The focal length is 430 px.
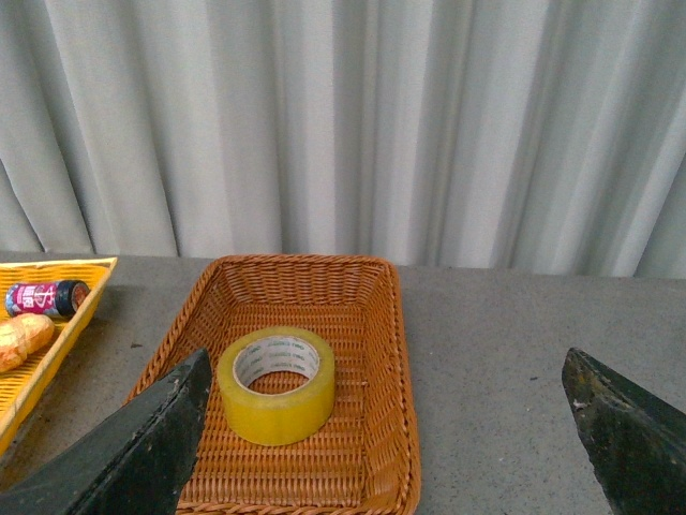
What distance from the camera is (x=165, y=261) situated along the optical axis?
704mm

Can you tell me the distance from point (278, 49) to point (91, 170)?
1.089 ft

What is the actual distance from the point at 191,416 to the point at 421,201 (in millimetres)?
597

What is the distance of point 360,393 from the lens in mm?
443

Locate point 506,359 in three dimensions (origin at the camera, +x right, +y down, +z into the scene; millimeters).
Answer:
(193, 115, 505)

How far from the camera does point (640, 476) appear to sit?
76mm

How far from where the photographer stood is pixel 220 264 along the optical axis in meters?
0.563

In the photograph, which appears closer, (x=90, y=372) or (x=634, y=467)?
(x=634, y=467)

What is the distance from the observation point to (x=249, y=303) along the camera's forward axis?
57.9 cm

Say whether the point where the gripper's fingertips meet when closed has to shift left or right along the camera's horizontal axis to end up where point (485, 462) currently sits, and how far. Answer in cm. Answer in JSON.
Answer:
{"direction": "right", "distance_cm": 12.1}

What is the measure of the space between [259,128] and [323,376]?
370 mm

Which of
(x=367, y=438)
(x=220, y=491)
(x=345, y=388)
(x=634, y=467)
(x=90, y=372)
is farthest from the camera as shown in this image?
(x=90, y=372)

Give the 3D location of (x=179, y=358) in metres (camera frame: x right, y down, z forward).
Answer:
(-0.168, 0.098, 0.435)

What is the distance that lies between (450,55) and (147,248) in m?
0.550

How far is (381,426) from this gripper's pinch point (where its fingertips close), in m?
0.312

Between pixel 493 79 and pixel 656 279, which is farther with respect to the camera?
pixel 656 279

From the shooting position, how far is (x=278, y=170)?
649 millimetres

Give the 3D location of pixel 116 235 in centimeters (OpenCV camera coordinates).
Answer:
(-36.7, -4.4, 68.5)

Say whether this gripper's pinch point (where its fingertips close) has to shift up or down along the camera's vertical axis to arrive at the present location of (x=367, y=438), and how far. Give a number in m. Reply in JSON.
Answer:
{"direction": "down", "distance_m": 0.140}

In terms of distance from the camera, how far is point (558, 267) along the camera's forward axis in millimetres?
683

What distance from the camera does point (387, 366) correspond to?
0.426 metres

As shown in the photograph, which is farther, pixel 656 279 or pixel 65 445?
pixel 656 279

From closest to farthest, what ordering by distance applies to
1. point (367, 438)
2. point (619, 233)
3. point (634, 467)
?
point (634, 467) → point (367, 438) → point (619, 233)

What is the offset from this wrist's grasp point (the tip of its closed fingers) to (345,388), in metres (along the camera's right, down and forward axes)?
(-0.006, 0.110, 0.347)

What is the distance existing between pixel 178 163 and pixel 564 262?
0.621 metres

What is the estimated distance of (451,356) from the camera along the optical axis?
50.7cm

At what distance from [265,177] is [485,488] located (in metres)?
0.480
